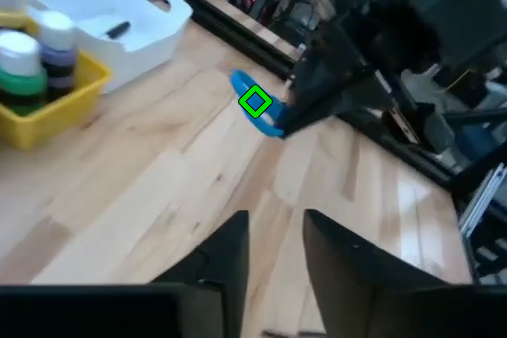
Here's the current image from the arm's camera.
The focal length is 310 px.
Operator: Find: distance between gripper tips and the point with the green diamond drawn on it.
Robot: 4.8 inches
